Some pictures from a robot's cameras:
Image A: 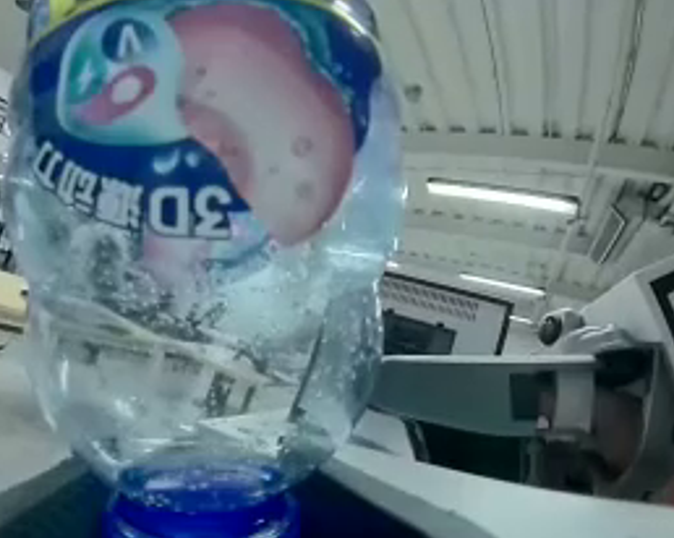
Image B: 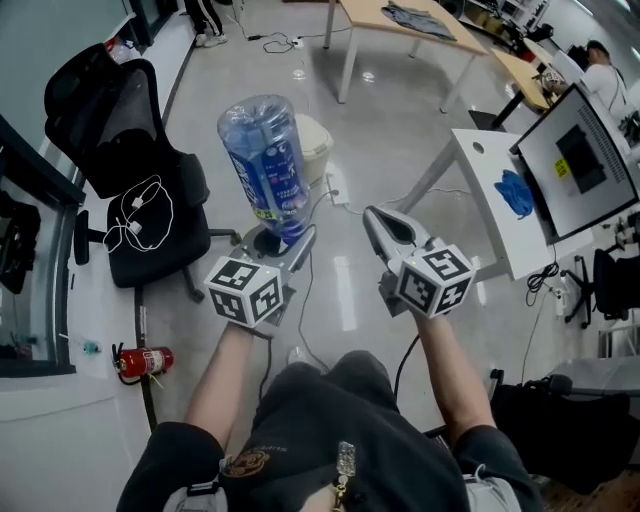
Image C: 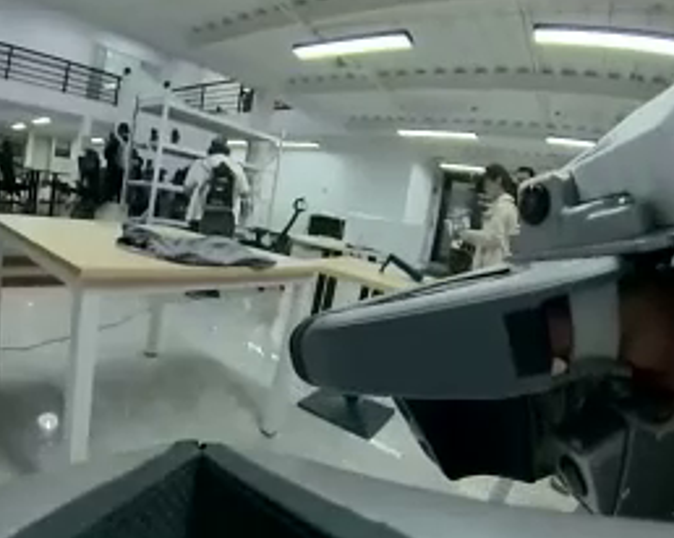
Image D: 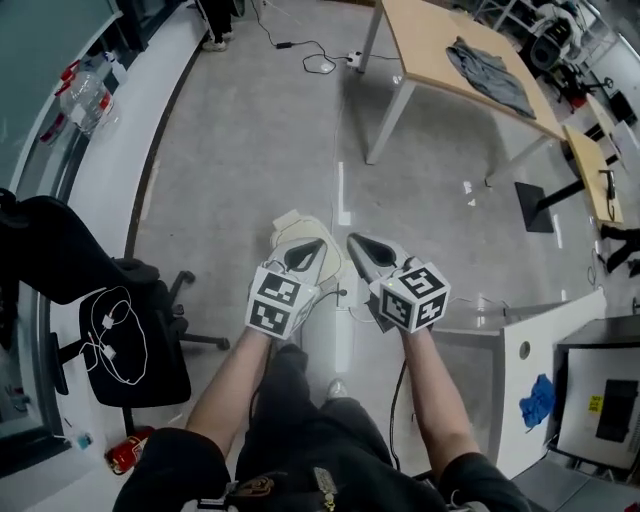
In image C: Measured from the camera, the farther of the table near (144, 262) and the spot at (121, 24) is the spot at (121, 24).
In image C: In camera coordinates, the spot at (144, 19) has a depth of three hundred forty-seven centimetres.
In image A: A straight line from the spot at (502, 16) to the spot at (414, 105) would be one hundred ten centimetres long.
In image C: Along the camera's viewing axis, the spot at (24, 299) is two hundred twenty centimetres out.
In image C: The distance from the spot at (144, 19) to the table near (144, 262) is four hundred one centimetres.
